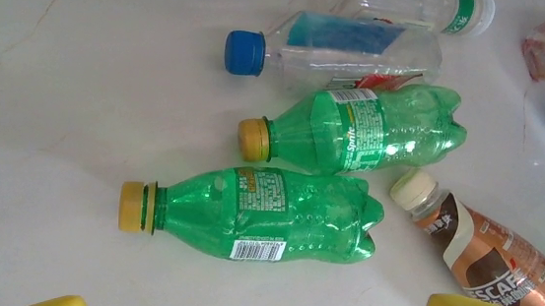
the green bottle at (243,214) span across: 53 millimeters.
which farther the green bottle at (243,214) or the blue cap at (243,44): The blue cap.
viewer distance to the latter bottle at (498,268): 272 millimeters.
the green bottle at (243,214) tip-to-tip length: 156 millimeters.
